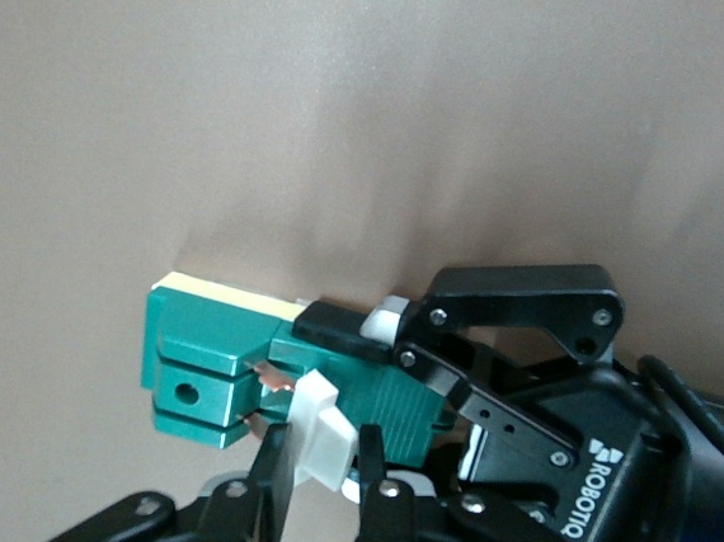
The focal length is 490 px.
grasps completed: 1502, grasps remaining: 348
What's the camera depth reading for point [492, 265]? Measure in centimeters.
18.7 cm.
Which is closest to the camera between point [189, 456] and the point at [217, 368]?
The point at [217, 368].
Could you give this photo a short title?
A black robotic gripper holding a green object.
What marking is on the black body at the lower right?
White ROBOTIQ lettering with a logo
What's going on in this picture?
A black robotic gripper with pale pads is holding a green, ridged object with a pale yellow strip, in front of a plain beige-grey surface.
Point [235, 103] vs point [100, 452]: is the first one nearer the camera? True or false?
True.
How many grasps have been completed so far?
1502 grasps have been completed.
